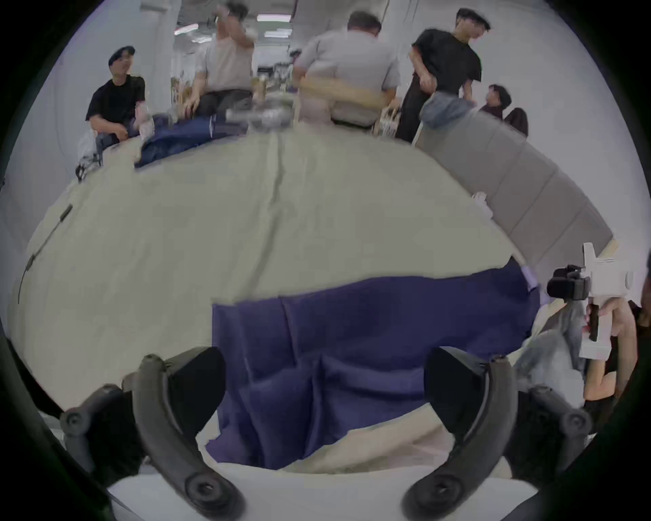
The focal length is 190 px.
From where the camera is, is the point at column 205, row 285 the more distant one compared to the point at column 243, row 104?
No.
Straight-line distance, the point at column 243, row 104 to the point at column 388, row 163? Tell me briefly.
Somewhere around 72.3 cm.
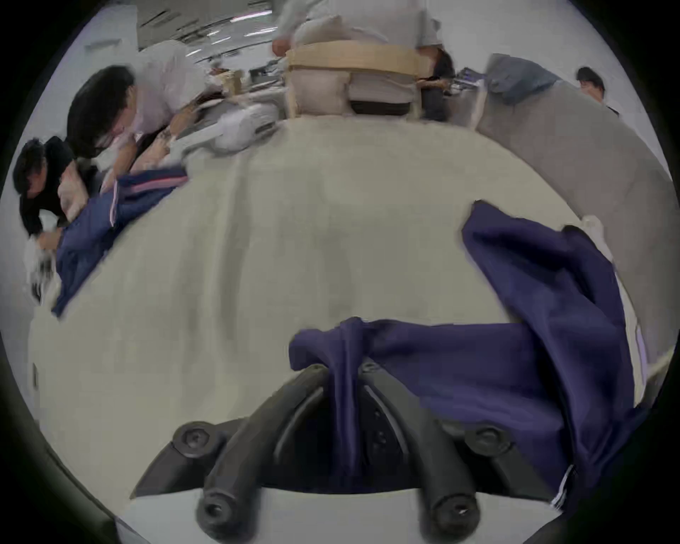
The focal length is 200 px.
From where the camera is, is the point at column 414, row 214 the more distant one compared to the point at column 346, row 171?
No.
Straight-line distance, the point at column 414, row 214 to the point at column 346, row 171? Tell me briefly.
Somewhere around 13.3 cm.
